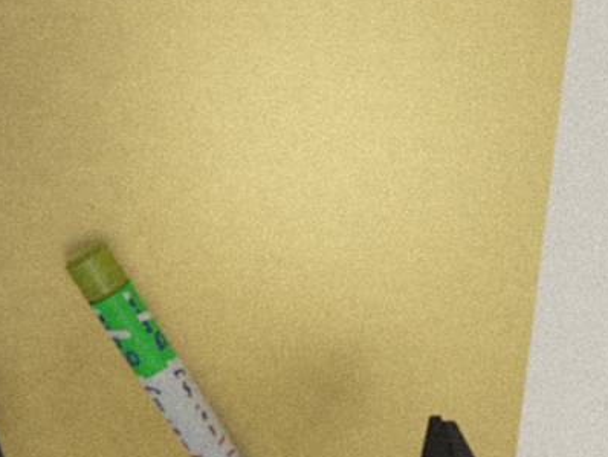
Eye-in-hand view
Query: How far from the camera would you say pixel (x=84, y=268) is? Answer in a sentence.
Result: Its depth is about 10.9 cm.
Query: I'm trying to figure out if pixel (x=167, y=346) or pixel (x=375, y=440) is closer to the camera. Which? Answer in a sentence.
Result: It looks like pixel (x=167, y=346) is nearer.
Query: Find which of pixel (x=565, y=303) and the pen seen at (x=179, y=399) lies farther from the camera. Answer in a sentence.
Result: Pixel (x=565, y=303) is farther.
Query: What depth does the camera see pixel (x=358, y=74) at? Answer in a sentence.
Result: Pixel (x=358, y=74) sits about 11.8 cm away.
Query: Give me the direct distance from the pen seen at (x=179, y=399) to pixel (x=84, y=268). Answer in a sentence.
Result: My estimate is 3.1 cm.
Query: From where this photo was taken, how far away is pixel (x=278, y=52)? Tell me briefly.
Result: 11.5 cm, roughly.
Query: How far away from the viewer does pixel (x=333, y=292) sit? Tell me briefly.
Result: Approximately 12.8 cm.
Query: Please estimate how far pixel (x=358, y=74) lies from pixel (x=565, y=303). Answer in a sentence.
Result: The distance is about 7.1 cm.
